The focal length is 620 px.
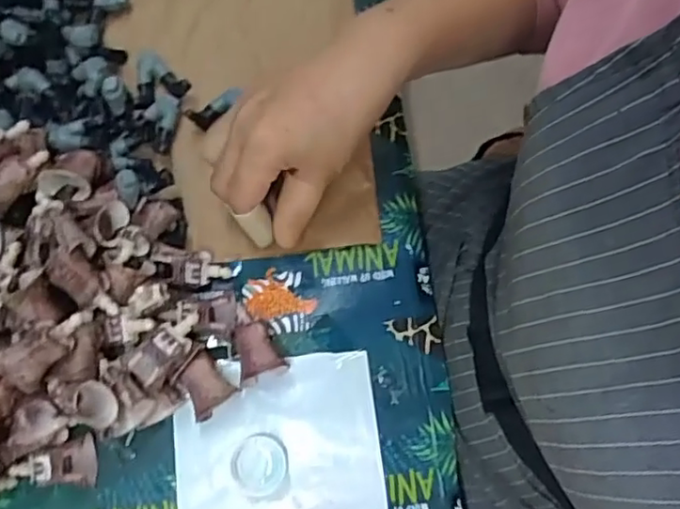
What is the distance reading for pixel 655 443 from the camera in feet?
0.833

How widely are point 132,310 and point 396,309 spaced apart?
0.162 meters

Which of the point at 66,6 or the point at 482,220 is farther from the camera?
the point at 482,220

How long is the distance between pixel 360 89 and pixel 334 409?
189 mm

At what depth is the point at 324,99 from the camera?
335 mm

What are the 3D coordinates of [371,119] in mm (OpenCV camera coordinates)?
(17, -76, 355)

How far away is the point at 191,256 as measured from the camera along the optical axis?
15.02 inches

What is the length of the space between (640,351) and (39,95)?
374mm

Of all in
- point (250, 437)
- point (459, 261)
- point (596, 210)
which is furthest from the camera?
point (459, 261)

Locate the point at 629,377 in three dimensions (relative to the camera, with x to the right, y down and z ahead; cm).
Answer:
(12.0, 5.1, 26.6)

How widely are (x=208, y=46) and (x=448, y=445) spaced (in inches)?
12.15

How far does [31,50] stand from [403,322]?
298 millimetres

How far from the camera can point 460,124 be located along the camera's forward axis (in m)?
0.985

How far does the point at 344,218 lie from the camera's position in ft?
1.334

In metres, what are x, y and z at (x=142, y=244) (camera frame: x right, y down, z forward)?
(-0.119, -0.006, 0.369)

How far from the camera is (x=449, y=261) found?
47.3cm

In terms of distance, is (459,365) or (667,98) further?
(459,365)

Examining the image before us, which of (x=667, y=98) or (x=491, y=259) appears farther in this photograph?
(x=491, y=259)

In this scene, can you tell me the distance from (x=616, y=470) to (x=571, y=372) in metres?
0.044

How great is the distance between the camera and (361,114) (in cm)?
35.0

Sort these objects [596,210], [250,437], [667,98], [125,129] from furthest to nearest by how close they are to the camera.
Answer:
[125,129], [250,437], [596,210], [667,98]

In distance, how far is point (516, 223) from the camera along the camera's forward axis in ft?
1.049

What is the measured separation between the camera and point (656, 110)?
0.855 ft
